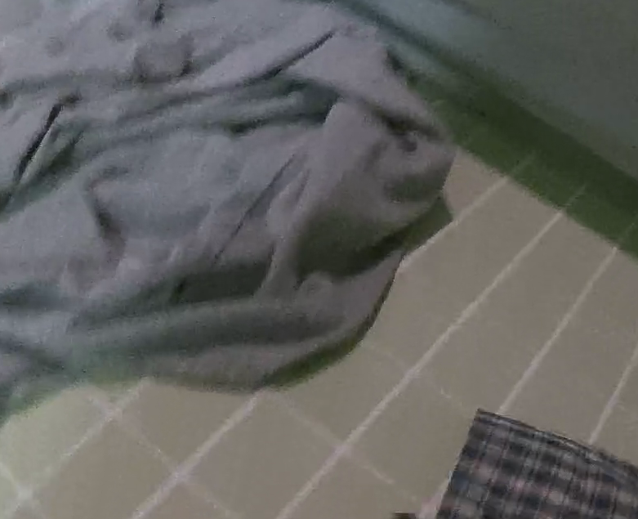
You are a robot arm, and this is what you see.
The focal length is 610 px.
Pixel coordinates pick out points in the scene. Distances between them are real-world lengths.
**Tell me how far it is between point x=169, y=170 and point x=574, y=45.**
8.0 inches

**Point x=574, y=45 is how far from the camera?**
11.0 inches

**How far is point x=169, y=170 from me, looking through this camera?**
10.4 inches

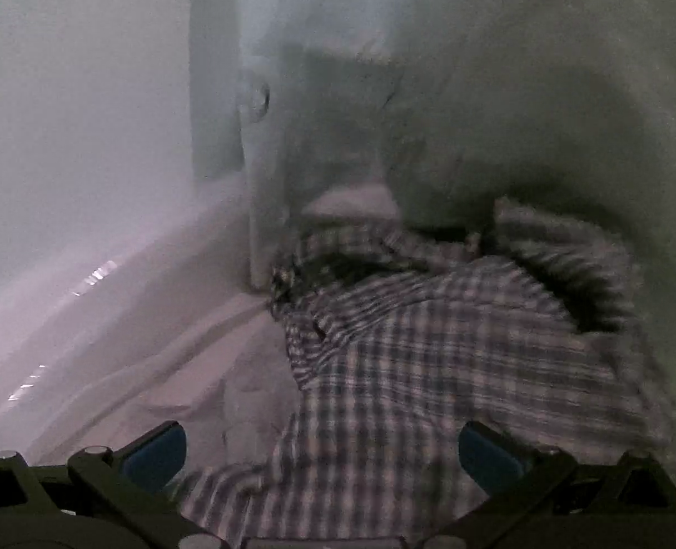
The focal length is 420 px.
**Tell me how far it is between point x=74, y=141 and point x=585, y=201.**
12.2 inches

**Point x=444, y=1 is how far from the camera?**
7.8 inches

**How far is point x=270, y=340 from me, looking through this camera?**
9.3 inches

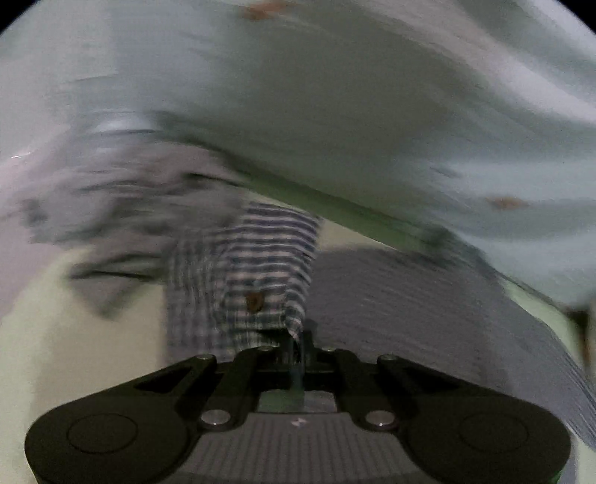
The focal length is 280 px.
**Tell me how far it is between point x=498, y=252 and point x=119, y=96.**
31.0 inches

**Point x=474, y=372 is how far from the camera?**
10.8 inches

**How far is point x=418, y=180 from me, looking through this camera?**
14.9 inches

